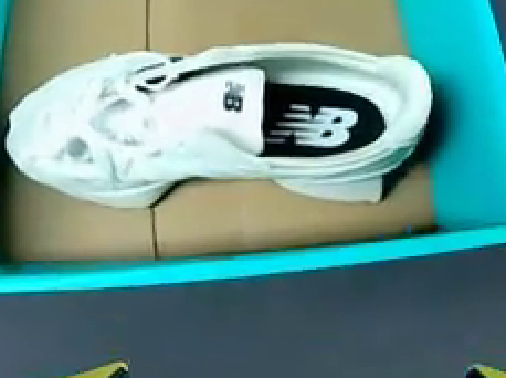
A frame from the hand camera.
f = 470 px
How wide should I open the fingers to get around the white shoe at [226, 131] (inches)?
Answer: Approximately 3.0 inches.
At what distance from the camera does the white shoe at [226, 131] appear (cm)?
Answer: Approximately 24.5 centimetres.
